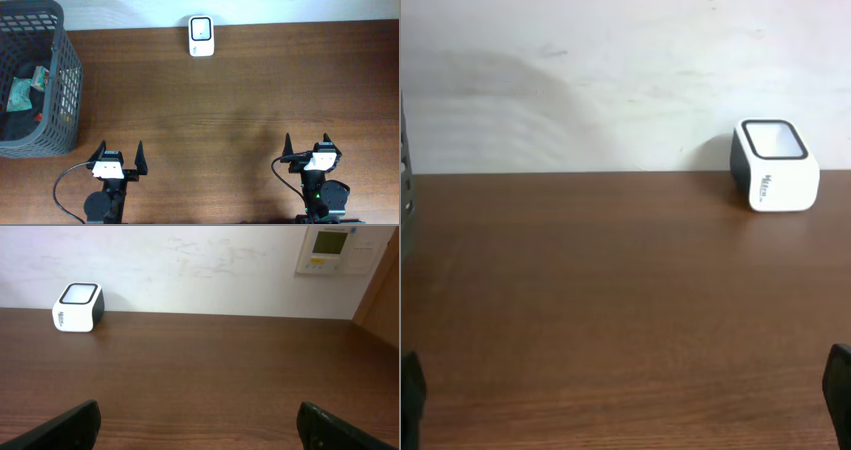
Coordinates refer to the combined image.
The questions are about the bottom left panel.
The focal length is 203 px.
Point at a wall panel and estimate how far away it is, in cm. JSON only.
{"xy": [330, 249], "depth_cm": 56.1}
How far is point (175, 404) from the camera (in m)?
0.31
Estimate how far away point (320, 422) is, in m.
0.08
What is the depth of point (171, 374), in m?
0.38
